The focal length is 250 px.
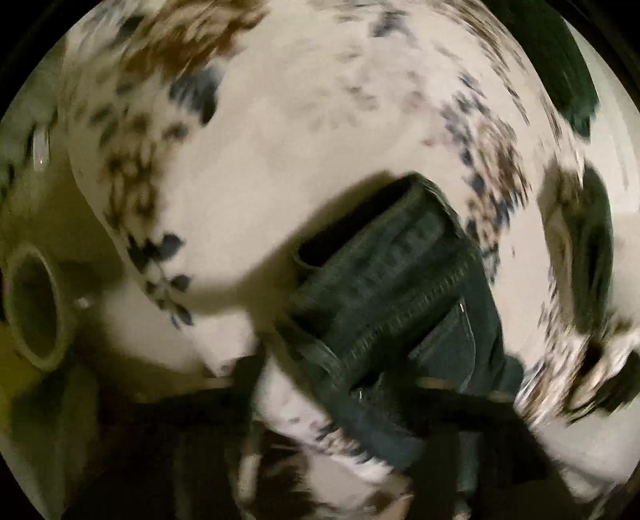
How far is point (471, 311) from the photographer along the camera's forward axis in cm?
19.8

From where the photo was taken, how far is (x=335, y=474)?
2.252ft

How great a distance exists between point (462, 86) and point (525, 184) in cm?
18.0

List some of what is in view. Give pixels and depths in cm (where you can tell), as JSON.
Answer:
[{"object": "round pot", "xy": [36, 303]}, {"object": "sheet", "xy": [280, 160], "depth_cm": 15.9}, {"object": "pants", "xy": [403, 280], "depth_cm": 17.7}]

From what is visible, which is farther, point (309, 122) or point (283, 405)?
point (283, 405)

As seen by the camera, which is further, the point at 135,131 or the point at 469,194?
the point at 469,194

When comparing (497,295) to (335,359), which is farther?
(497,295)

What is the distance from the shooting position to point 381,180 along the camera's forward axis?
0.584 feet

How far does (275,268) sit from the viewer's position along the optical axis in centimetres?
17.7

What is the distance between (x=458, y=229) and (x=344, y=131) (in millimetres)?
122

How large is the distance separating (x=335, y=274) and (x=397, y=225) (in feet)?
0.188

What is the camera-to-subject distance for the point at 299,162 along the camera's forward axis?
0.531ft

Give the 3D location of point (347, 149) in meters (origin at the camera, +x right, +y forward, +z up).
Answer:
(0.018, 0.166, 0.090)

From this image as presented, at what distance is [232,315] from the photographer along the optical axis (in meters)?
0.175

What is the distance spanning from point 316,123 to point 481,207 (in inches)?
7.68

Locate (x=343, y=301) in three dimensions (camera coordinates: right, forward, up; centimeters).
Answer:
(1.4, 16.7, -2.1)

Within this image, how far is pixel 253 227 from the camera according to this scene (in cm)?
16.7

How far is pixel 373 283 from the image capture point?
171 mm
